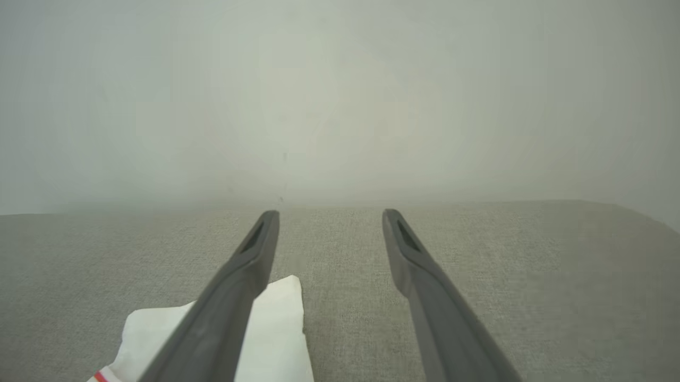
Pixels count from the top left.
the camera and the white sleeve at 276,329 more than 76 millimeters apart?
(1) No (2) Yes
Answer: (2)
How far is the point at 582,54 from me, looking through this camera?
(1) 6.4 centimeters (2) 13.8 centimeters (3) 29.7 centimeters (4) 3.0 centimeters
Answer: (3)
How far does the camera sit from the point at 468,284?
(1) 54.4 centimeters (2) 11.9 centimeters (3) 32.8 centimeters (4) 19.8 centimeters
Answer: (4)
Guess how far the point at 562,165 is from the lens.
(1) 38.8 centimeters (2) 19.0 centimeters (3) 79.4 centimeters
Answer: (1)
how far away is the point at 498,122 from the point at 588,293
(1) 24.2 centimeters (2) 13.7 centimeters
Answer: (1)
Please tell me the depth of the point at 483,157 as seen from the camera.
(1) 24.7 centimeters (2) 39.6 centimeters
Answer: (2)
